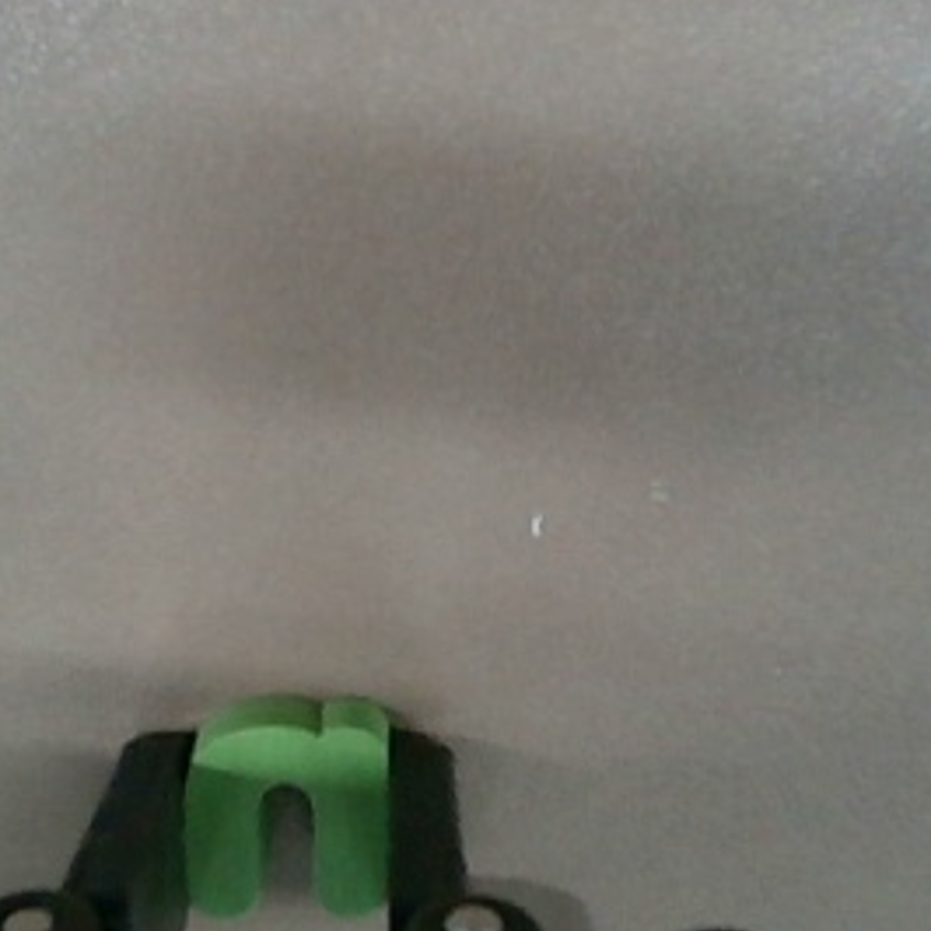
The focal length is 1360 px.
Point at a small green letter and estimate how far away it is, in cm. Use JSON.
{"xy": [288, 775], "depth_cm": 14.9}
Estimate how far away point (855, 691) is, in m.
0.157
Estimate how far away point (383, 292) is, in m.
0.147
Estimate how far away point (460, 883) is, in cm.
12.9
